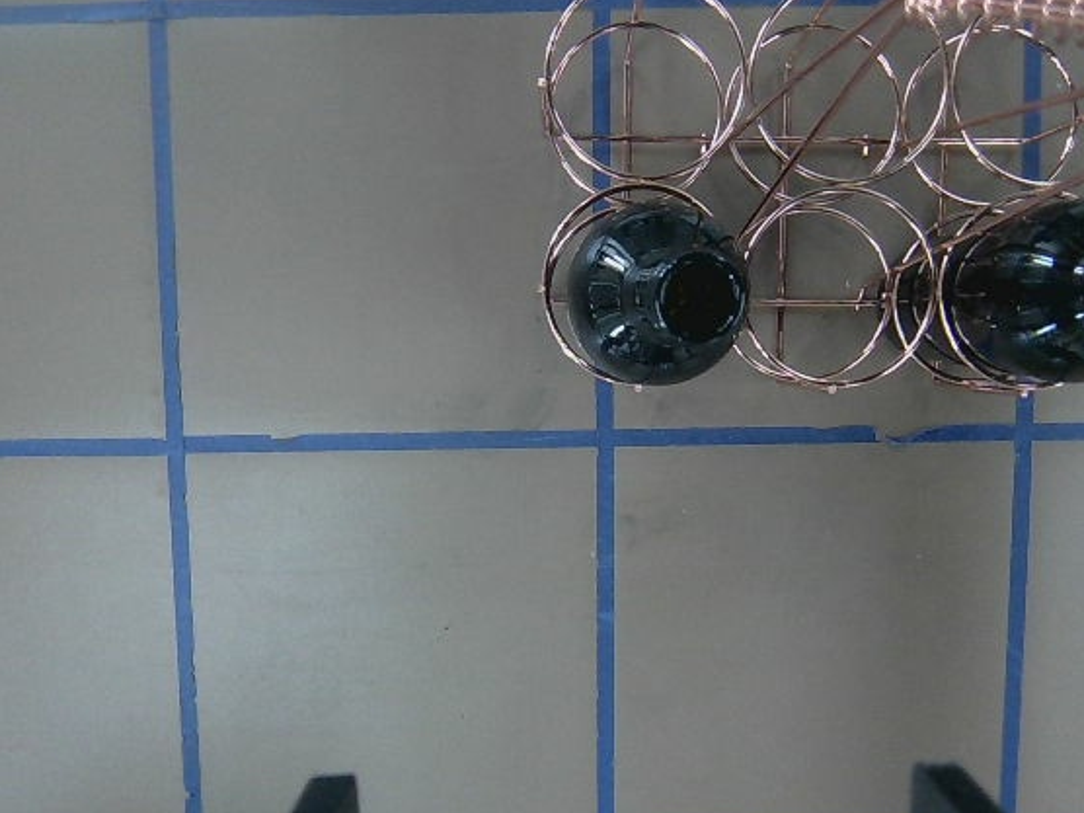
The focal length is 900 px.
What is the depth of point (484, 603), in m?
0.516
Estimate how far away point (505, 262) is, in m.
0.496
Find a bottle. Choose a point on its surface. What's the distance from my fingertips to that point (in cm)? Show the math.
Where the fingertips would meet: at (630, 789), depth ≈ 16.0 cm
Bottle: at (659, 275), depth ≈ 25.2 cm
Ahead = object depth - fingertip depth = 25.2 - 16.0 = 9.2 cm
Right of the fingertips ≈ 1.5 cm
Down from the fingertips ≈ -10.9 cm
Straight-line distance = √(ahead² + right² + down²) = √(9.2² + 1.5² + (-10.9)²) = 14.3 cm
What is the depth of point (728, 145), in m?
0.489
